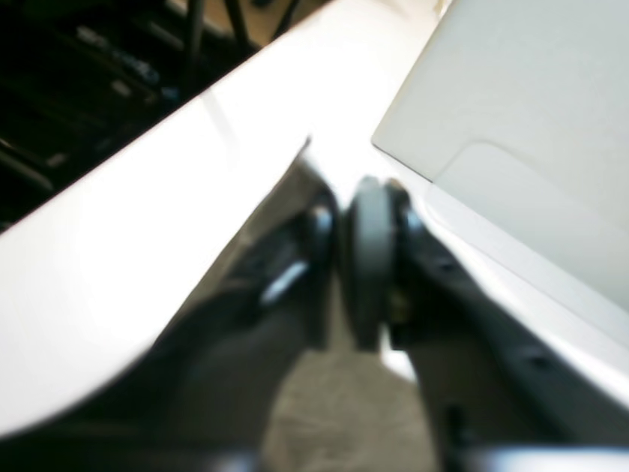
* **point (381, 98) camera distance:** 65.1 centimetres
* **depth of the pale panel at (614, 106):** 38.8 centimetres
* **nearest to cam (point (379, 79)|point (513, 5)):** point (513, 5)
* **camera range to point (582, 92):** 39.4 centimetres
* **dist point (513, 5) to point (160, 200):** 39.8 centimetres
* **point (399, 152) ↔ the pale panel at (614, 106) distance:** 25.5 centimetres
